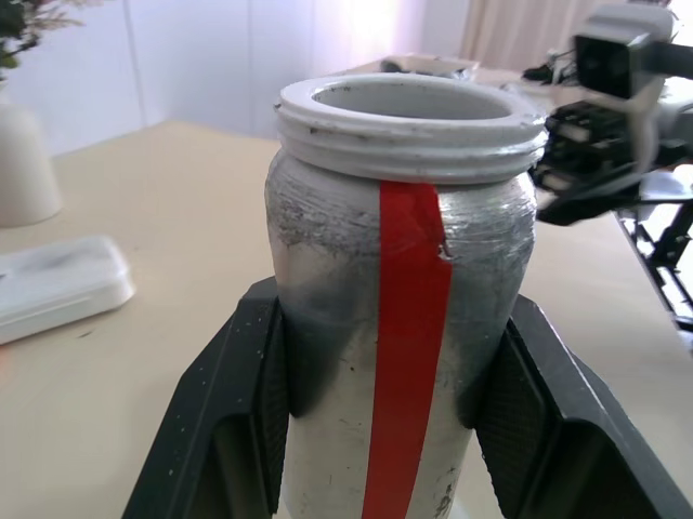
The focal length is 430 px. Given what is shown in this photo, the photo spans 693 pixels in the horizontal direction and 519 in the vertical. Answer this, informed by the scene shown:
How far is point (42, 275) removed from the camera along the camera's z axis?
1.145 ft

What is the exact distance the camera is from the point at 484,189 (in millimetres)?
60

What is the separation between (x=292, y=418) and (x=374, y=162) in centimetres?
5.4

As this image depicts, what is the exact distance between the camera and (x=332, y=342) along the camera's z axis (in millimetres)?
66

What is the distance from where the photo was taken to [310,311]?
2.62 inches

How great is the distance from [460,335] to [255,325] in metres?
0.03

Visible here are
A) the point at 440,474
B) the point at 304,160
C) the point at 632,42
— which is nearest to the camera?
the point at 304,160

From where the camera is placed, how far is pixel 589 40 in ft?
0.73

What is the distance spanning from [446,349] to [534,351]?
0.046ft

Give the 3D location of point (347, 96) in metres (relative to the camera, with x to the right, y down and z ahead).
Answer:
(0.000, -0.030, 0.078)

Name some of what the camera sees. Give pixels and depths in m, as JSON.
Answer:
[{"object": "jar", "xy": [401, 324], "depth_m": 0.062}]

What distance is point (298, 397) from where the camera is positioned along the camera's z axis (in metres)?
0.08

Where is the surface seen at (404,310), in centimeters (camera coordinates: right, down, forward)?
(0.8, 0.7, 6.1)

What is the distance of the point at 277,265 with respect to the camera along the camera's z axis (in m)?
0.07

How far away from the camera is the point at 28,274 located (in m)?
0.35

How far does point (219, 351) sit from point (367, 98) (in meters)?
0.05

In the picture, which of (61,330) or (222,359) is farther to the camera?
(61,330)

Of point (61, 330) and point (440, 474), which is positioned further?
point (61, 330)
